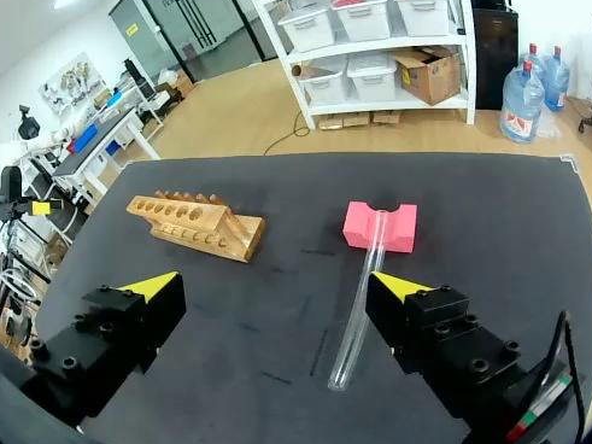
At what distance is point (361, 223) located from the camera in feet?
0.922

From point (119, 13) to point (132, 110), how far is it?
3825 mm

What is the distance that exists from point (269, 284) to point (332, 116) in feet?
5.362

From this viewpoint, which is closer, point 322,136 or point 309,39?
point 309,39

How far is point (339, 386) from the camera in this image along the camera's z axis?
0.725 ft

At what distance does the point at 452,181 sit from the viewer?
11.97 inches

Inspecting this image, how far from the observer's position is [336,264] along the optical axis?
30.5 centimetres

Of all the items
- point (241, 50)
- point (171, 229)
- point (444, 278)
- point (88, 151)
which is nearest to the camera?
point (444, 278)

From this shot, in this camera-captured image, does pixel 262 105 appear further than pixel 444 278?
Yes

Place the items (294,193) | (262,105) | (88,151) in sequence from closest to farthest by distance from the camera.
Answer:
1. (294,193)
2. (88,151)
3. (262,105)

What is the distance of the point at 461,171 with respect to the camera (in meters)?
0.306

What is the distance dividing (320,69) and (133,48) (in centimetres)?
451.4

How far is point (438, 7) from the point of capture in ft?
2.453

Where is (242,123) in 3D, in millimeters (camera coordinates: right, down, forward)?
(-495, -913, 2222)

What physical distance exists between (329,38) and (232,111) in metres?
1.589

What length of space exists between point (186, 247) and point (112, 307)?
367mm

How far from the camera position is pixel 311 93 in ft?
5.065

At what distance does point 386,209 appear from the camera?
32.2 cm

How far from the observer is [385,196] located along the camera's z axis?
33.4 centimetres

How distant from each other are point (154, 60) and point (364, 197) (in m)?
5.185

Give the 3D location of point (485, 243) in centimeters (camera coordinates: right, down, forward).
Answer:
(22.5, 3.4, 24.3)

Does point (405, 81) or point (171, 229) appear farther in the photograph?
point (405, 81)

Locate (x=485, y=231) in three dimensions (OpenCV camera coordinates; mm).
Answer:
(232, 20, 250)
